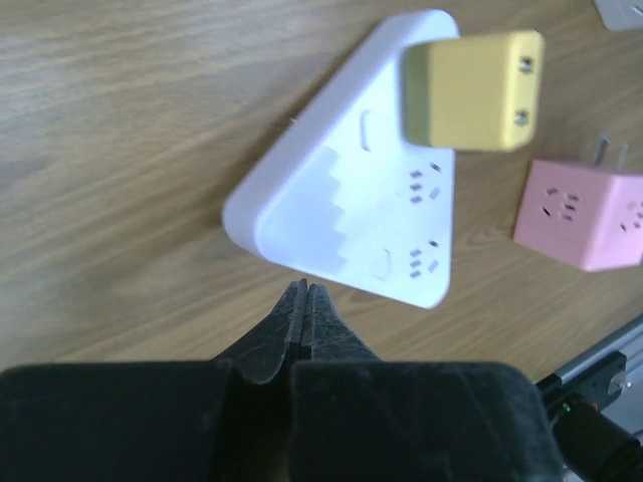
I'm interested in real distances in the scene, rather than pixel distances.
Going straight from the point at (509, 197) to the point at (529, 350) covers sixteen centimetres.
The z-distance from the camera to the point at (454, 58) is fourteen centimetres.
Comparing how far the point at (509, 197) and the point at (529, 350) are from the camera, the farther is the point at (529, 350).
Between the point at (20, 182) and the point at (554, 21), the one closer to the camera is the point at (20, 182).
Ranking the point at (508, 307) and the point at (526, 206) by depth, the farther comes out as the point at (508, 307).
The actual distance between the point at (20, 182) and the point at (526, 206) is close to twenty-eight centimetres.
